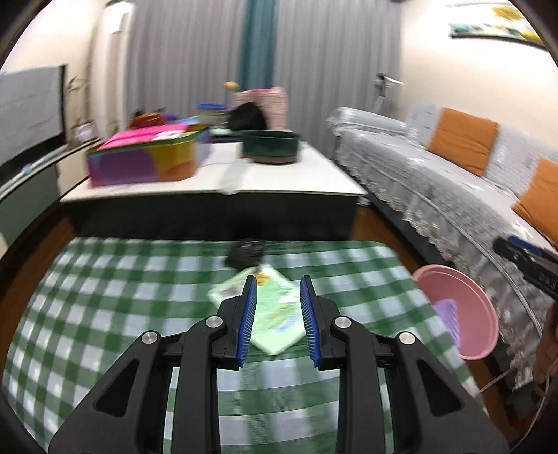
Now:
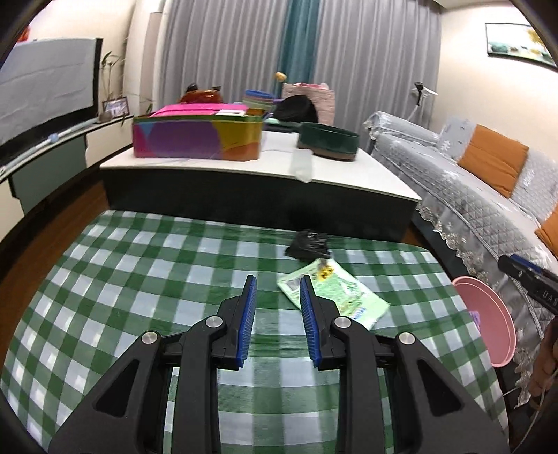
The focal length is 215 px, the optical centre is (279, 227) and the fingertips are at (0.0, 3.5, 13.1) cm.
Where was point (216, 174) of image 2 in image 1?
[154, 197]
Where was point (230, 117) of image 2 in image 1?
[161, 141]
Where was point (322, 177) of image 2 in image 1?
[251, 186]
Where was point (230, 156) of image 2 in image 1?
[167, 178]
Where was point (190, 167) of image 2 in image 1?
[132, 193]
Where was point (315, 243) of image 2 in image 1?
[251, 252]
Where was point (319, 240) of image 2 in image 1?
[257, 247]
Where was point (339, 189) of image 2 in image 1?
[269, 196]
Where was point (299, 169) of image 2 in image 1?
[226, 182]
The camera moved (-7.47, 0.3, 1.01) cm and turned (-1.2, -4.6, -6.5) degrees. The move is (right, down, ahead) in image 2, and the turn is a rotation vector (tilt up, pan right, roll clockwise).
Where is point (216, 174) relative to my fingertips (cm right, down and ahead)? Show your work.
Match in image 1: (154, 197)
Lens distortion: too large to triangulate
Depth ≈ 30.6 cm
Right of the camera ≈ -9.5 cm
Down from the camera ≈ -8.0 cm
Offset = (right, down, depth) − fingertips = (-9.5, -8.0, 30.6) − (0.0, 3.5, 13.1) = (-9.5, -11.5, 17.5) cm
Between the fingers? no
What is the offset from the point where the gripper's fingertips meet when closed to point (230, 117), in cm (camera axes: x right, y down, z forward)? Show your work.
Match in image 1: (161, 141)
Lens distortion: too large to triangulate
Depth ≈ 29.1 cm
Right of the camera ≈ -7.4 cm
Down from the camera ≈ -16.8 cm
Offset = (right, down, depth) − fingertips = (-7.4, -16.8, 29.1) − (0.0, 3.5, 13.1) = (-7.4, -20.3, 16.0) cm
Between the fingers? no
